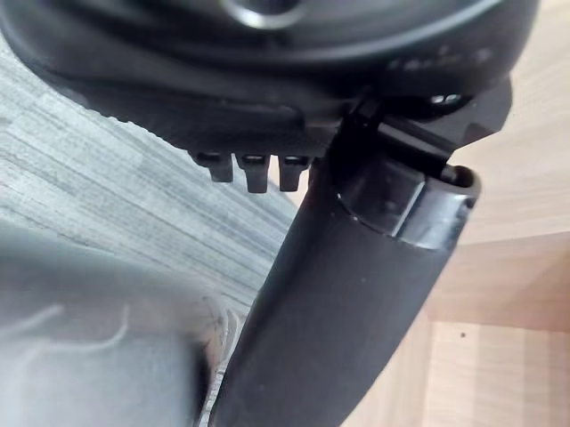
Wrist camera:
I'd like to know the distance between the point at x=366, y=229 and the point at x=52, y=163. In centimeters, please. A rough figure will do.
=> 51
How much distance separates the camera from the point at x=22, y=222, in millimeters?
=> 361
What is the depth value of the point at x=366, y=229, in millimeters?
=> 48
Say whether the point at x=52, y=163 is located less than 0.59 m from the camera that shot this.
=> yes
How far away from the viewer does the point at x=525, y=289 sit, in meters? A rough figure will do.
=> 0.45
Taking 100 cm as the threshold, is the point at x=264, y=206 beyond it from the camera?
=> no
